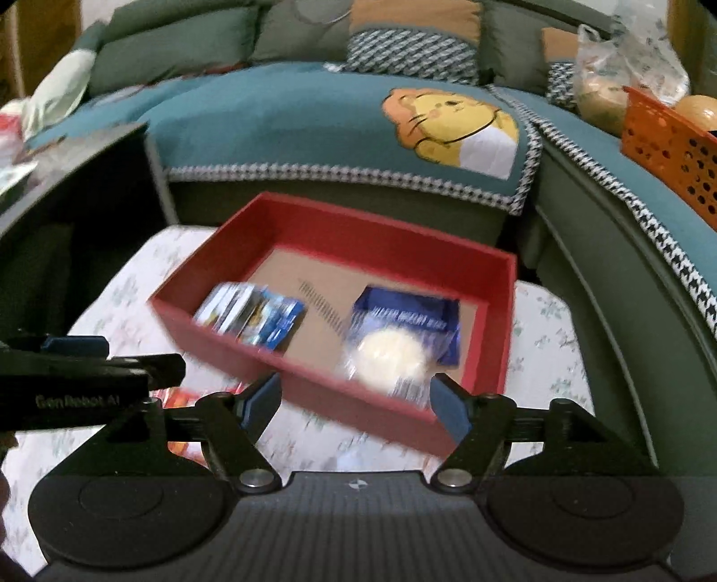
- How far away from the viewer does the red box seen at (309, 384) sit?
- About 21.6 cm
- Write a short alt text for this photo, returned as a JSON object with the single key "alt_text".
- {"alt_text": "A black gripper reaches toward an open red box holding a few packets, on a floral-patterned tabletop in front of a sofa with a teal cover."}
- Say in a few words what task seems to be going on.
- Picking or placing packets in a box
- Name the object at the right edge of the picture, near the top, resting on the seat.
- An orange plastic basket
